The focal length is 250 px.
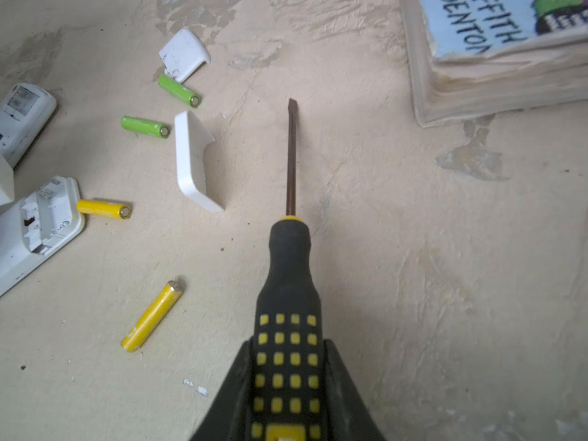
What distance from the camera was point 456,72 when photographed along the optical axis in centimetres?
11.3

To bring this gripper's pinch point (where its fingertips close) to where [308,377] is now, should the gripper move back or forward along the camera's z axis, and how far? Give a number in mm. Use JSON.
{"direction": "back", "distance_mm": 24}

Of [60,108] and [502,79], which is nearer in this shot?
[502,79]

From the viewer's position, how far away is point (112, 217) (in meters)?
0.18

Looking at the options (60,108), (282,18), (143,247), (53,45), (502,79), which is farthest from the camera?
(53,45)

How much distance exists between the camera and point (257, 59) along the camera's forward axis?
0.20 m

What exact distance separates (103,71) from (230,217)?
0.21m

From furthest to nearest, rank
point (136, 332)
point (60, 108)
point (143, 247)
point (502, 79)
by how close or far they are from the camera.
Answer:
point (60, 108) > point (143, 247) > point (136, 332) > point (502, 79)

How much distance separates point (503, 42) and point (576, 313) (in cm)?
11.6

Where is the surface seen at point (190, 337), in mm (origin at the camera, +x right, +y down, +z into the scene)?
(-60, 64, 145)

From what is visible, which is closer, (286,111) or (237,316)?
(237,316)

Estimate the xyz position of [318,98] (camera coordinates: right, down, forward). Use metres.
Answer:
(0.017, -0.079, 0.171)

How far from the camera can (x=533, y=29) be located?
4.50 inches

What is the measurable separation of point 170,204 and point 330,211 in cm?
11.3

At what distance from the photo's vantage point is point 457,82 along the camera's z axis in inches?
4.52

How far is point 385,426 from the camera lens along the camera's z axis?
11.4cm

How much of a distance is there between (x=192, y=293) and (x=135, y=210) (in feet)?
0.26

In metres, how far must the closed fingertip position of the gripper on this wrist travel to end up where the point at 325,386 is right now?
0.03

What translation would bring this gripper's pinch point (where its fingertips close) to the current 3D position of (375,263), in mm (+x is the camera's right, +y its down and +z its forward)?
(47, -28, 38)

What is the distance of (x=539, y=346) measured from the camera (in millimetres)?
110

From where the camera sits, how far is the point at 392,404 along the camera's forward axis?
11.5 cm

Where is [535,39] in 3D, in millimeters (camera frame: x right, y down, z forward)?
(101, -71, 107)

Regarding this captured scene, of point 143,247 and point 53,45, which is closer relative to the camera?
point 143,247

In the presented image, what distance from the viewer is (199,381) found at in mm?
137

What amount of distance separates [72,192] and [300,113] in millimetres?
190

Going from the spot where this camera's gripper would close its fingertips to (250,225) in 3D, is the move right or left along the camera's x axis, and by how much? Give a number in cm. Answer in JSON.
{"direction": "left", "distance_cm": 2.3}

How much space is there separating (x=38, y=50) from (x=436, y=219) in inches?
17.48
